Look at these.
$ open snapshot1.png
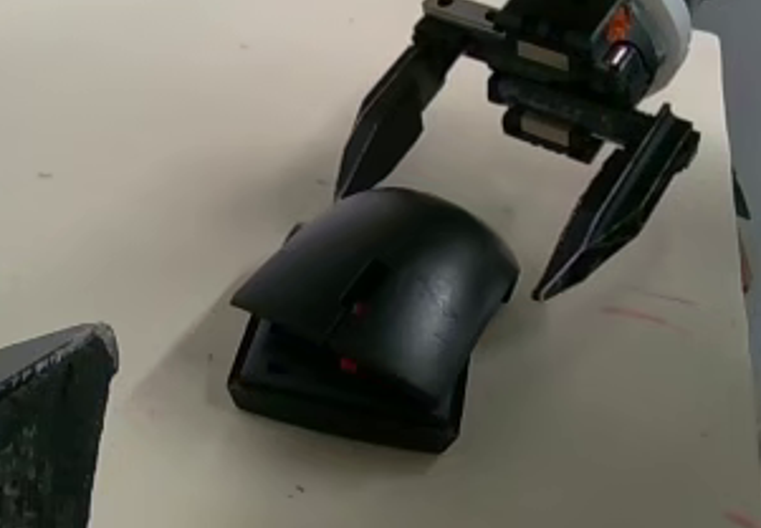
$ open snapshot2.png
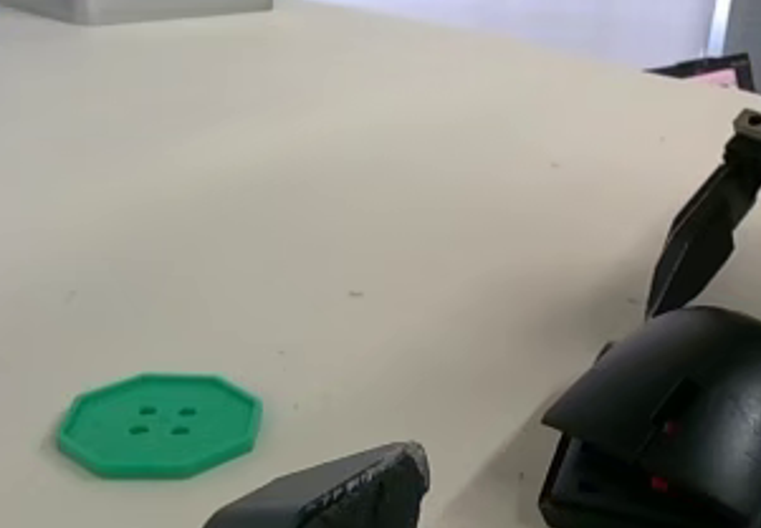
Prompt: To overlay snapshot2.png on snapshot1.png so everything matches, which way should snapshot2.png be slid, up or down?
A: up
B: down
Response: A: up

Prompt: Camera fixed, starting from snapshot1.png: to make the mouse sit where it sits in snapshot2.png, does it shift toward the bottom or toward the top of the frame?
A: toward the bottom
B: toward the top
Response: A: toward the bottom

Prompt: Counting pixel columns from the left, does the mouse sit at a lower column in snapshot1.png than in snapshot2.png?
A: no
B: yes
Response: B: yes

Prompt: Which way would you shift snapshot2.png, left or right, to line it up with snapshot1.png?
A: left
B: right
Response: A: left

